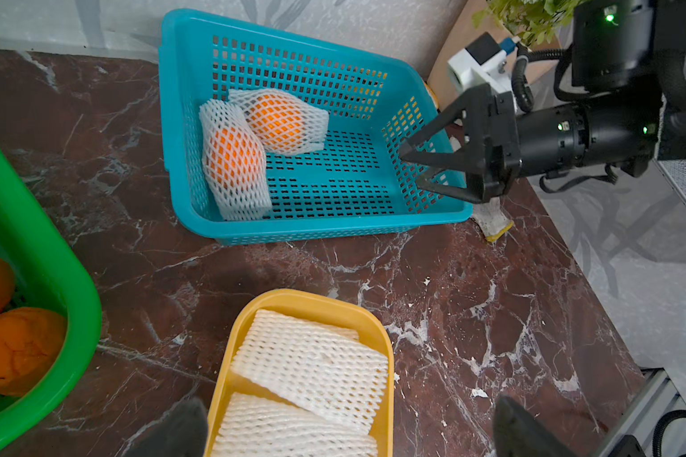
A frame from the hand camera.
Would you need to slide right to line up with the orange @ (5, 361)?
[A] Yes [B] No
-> [B] No
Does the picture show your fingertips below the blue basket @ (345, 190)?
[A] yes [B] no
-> [A] yes
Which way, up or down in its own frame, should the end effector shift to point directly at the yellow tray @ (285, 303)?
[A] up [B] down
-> [B] down
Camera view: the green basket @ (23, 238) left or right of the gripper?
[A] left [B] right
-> [A] left
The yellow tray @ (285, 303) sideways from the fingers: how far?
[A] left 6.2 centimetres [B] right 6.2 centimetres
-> [A] left 6.2 centimetres
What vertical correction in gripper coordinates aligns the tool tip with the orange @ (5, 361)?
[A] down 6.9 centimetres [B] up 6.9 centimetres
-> [A] down 6.9 centimetres
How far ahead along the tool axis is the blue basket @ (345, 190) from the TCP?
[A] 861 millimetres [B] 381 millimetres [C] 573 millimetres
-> [B] 381 millimetres
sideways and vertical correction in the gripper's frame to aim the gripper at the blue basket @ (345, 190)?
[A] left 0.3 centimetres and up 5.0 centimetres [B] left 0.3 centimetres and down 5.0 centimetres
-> [B] left 0.3 centimetres and down 5.0 centimetres
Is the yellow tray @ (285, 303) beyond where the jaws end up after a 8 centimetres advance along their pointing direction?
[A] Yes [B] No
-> [A] Yes
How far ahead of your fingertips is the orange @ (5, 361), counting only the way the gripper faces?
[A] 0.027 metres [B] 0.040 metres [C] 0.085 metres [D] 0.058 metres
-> [C] 0.085 metres
